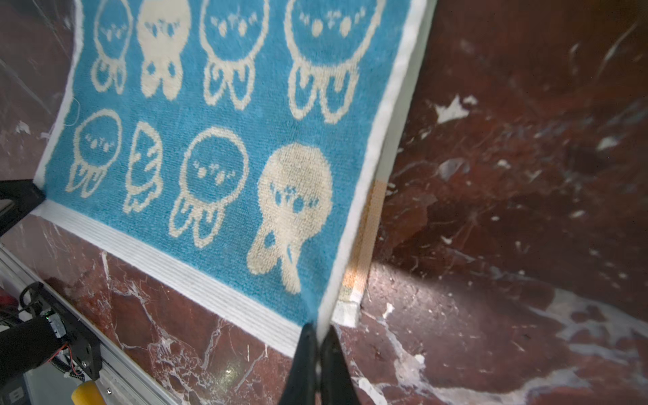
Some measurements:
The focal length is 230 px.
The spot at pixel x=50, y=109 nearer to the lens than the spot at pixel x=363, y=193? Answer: No.
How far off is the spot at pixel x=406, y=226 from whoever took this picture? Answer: 116 millimeters.
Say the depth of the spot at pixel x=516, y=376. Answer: 107 millimeters.
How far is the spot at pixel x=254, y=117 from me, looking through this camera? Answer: 129 millimeters.
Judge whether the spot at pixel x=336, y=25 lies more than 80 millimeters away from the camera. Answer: Yes.
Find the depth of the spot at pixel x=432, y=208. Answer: 109 millimeters.
